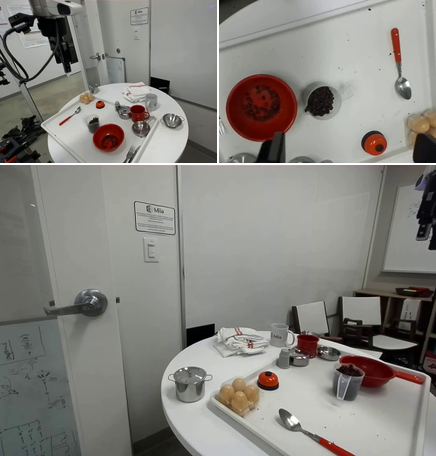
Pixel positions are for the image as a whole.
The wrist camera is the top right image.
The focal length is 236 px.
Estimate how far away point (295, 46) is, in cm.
57.3
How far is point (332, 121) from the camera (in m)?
0.652
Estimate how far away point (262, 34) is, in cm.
54.6
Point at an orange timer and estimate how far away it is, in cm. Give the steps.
Pixel: (375, 144)
Edge pixels: (365, 134), (383, 152)
Apparent size = sqrt((383 - 365)**2 + (152 - 134)**2) = 25 px
Physical size ~ 6.9 cm
Distance = focal length * physical size / apparent size = 236 * 6.9 / 25 = 65.1 cm
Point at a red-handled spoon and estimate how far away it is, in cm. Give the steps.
Pixel: (398, 59)
Edge pixels: (390, 32), (405, 99)
Apparent size = sqrt((405 - 390)**2 + (99 - 32)**2) = 69 px
Physical size ~ 18.4 cm
Distance = focal length * physical size / apparent size = 236 * 18.4 / 69 = 62.9 cm
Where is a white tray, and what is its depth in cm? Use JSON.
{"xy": [297, 25], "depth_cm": 54.8}
